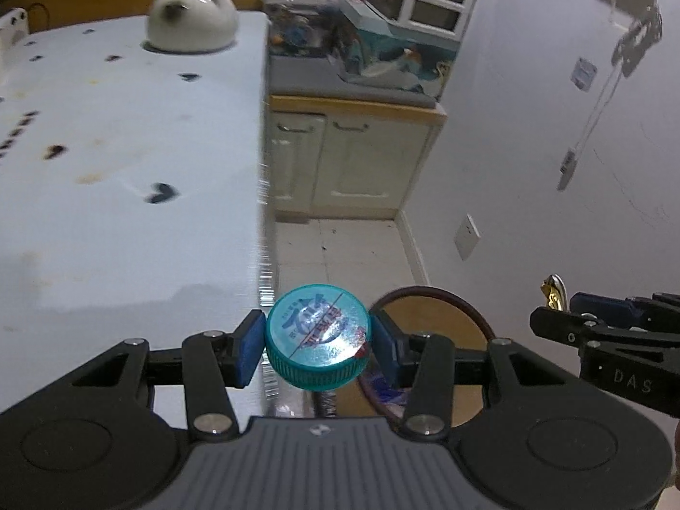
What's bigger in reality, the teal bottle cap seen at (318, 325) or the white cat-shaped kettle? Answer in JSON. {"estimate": "white cat-shaped kettle"}
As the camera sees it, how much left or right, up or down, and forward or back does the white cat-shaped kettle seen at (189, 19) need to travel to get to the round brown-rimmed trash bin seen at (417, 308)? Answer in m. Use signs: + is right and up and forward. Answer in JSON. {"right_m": 0.373, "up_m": -0.471, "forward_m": 0.107}
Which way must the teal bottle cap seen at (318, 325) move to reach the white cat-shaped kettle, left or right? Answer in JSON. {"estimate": "left"}
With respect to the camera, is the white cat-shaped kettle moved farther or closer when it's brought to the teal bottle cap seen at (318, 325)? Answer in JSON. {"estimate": "closer"}
